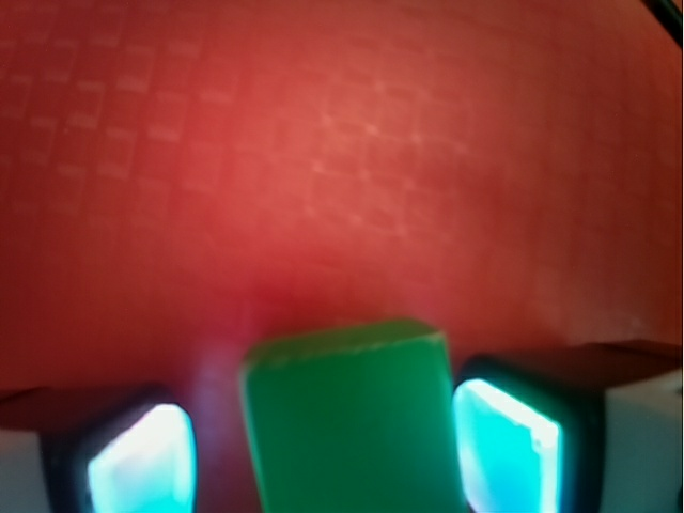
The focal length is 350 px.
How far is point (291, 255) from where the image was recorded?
6.7 centimetres

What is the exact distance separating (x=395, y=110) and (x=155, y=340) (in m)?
0.063

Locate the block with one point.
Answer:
(347, 416)

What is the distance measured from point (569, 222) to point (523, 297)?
1.8 cm

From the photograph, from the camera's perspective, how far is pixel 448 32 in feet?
0.221

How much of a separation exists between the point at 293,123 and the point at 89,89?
0.040 m

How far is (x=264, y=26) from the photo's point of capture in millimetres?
66

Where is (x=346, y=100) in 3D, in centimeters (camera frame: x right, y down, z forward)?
(0.4, -3.1, 6.7)

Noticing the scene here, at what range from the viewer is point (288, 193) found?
66 mm

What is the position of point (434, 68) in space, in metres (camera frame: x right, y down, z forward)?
(0.021, -0.038, 0.067)

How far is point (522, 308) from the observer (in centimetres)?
6.8

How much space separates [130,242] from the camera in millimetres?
65

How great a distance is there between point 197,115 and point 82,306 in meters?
0.042

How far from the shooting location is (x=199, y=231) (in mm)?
66

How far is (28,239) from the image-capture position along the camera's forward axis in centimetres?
6.4
